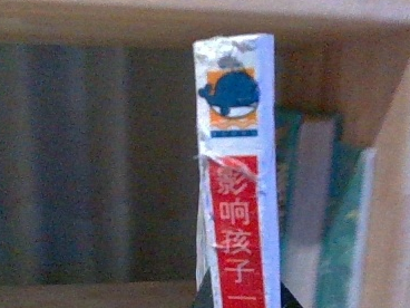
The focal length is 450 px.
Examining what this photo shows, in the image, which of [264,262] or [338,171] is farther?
[338,171]

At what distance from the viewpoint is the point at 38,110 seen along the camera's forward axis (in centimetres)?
63.7

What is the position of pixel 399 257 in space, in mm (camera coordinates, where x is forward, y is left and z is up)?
(335, -149, -79)

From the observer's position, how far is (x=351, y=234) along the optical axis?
38.6cm

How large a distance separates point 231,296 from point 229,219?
0.036ft

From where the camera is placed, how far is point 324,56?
46.4 cm

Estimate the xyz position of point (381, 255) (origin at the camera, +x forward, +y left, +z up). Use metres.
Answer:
(0.354, -0.142, -0.082)

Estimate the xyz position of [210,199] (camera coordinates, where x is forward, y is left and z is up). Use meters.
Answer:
(0.062, -0.001, -0.006)

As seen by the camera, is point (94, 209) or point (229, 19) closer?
point (229, 19)

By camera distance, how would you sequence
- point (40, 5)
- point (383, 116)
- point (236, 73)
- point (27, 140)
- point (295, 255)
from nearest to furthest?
point (236, 73)
point (40, 5)
point (383, 116)
point (295, 255)
point (27, 140)

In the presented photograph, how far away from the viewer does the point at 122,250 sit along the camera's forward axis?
0.693 metres

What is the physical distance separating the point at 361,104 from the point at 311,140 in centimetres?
5.5

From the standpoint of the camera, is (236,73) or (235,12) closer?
(236,73)

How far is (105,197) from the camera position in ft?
2.214

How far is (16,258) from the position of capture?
2.203 ft

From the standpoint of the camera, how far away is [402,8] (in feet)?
1.008

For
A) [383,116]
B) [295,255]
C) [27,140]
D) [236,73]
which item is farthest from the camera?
[27,140]

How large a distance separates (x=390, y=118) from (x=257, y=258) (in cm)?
32.2

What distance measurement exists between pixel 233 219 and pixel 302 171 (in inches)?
14.69

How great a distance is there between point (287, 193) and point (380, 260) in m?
0.110

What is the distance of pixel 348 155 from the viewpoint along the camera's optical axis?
398 millimetres

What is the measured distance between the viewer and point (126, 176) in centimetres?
67.4

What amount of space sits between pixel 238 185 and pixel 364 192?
0.337 metres
